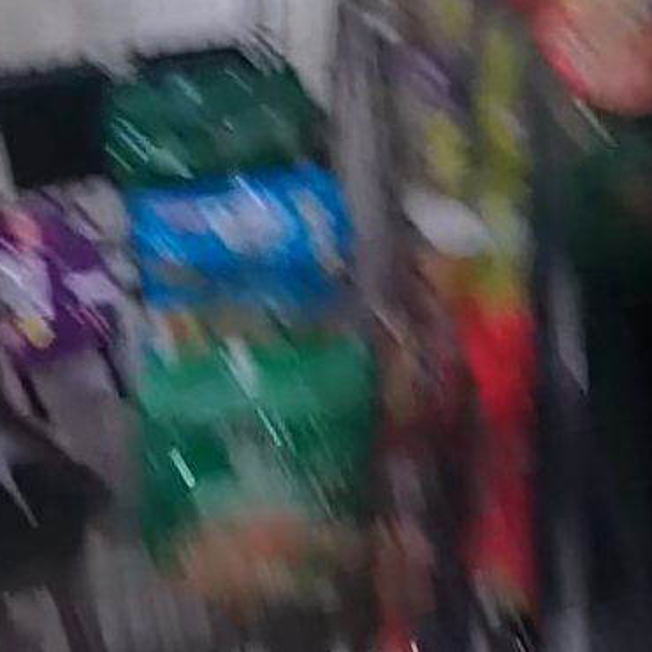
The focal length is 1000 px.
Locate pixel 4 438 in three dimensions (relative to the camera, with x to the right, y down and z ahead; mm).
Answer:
(-140, 49, 432)

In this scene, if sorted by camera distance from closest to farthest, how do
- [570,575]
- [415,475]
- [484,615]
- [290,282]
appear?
[570,575]
[290,282]
[484,615]
[415,475]

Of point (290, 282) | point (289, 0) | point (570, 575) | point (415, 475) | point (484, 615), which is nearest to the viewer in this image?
point (570, 575)

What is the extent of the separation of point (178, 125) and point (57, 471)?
1.705ft

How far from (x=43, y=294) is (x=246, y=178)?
256 mm

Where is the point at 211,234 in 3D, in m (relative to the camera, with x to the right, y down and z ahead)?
(-0.098, -0.079, 0.846)

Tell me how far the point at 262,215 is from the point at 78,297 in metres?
0.24

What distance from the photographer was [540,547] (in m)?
0.74

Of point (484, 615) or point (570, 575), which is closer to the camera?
point (570, 575)

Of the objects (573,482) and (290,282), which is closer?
(573,482)

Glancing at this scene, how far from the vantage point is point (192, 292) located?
86.4cm

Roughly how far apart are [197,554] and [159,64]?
456mm

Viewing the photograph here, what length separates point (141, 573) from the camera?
4.305 ft

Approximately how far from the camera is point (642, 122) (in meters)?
0.67

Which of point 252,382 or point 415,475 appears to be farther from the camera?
point 415,475

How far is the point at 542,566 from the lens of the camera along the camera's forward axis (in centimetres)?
74.1

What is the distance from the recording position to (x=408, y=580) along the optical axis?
3.894 ft

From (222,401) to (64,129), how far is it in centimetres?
35.6

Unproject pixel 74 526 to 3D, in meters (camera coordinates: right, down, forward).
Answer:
(-0.105, 0.083, 0.417)

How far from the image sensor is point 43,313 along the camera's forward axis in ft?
3.17

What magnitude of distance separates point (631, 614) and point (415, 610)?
0.50m

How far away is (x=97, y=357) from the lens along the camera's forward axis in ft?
3.23

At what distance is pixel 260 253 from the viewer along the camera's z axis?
0.85 meters
